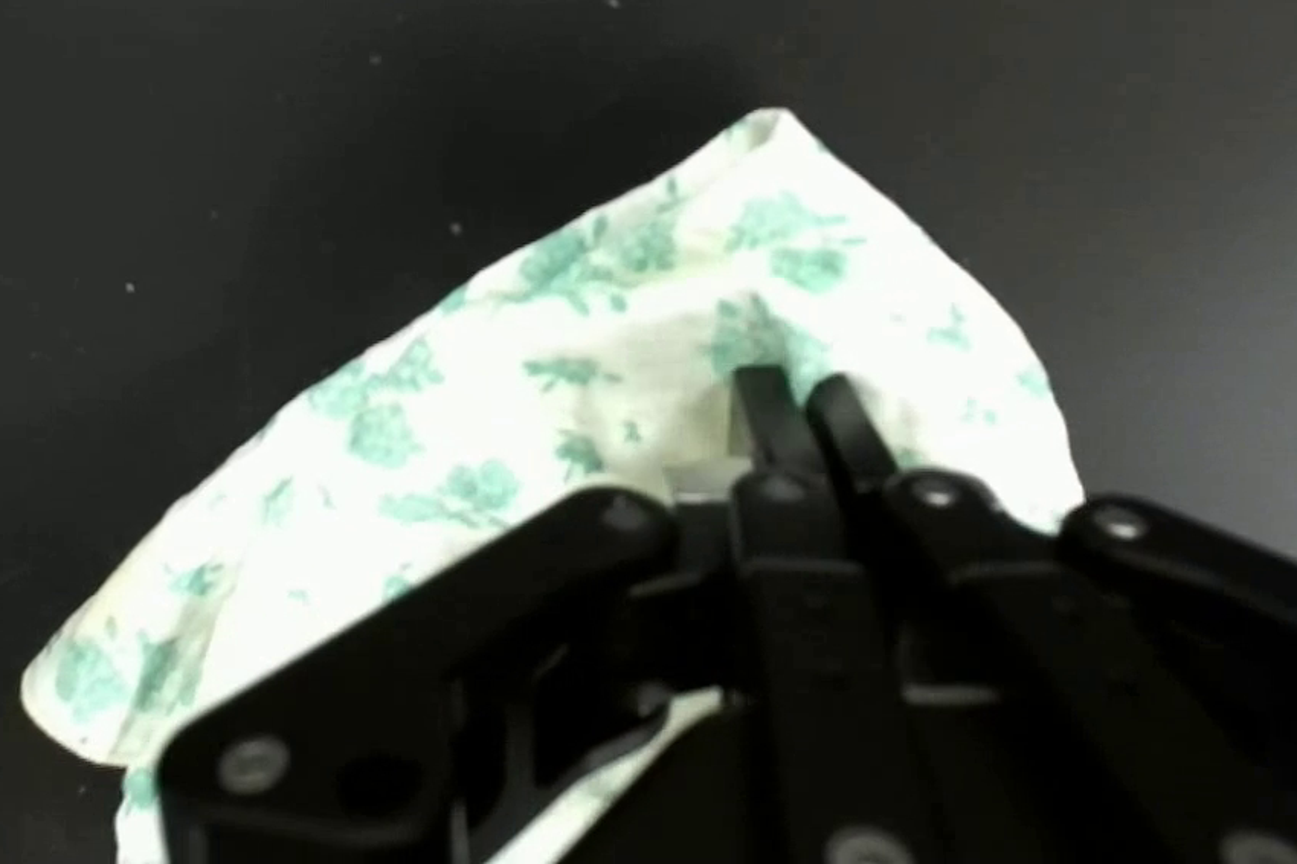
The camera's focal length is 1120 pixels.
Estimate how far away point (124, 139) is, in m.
0.181
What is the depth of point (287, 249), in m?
0.191
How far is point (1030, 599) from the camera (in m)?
0.100
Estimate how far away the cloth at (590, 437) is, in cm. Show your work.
Real size ~ 17.4 cm
Opposite edges: (53, 638), (984, 291)
Apparent size = sqrt((984 - 53)**2 + (638 - 291)**2) = 994 px
Depth = focal length * real size / apparent size = 1120 * 17.4 / 994 = 19.6 cm
